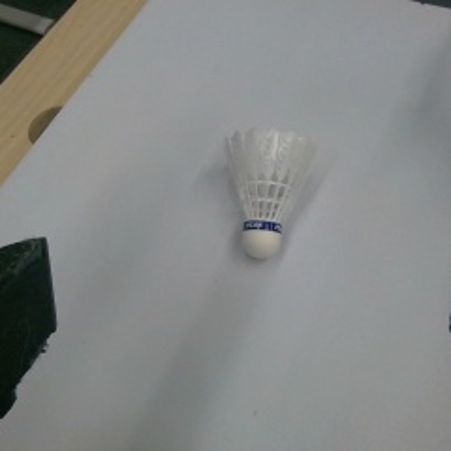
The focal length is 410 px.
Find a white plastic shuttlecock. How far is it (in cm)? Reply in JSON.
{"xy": [273, 155], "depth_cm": 26.5}
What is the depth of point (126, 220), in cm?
30.7
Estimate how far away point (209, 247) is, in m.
0.292
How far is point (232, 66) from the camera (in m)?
0.369
